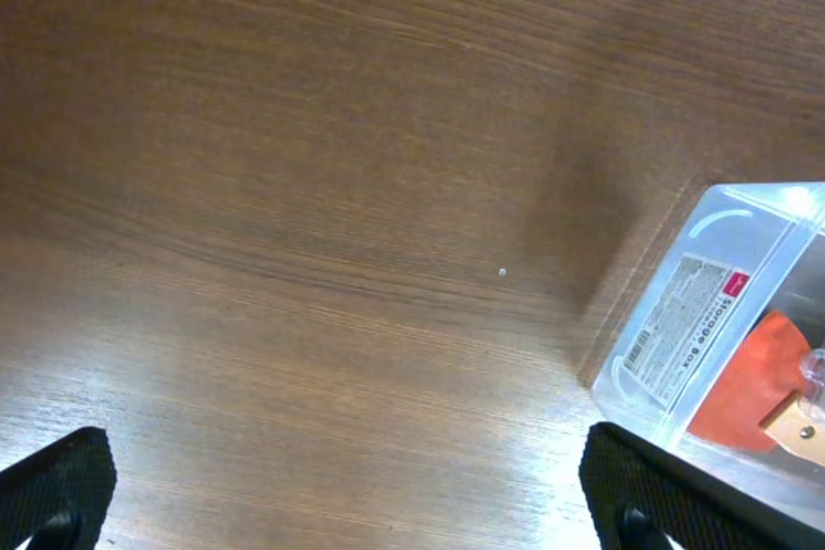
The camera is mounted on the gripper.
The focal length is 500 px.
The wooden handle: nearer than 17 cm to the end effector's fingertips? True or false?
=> false
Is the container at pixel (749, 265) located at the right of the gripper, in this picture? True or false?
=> true
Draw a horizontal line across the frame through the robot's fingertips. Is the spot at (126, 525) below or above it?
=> below
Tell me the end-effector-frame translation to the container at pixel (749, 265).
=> 19.6 cm to the right / 2.9 cm down / 14.9 cm forward
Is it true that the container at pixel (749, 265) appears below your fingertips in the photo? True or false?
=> false
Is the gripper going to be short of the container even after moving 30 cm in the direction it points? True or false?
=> false
